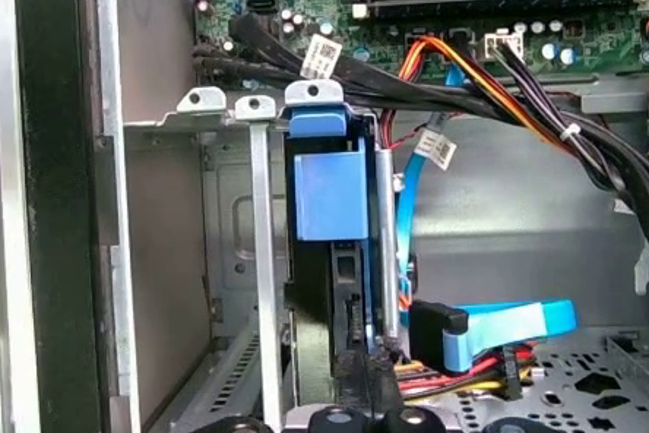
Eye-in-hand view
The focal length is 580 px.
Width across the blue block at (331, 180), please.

0.021 m.

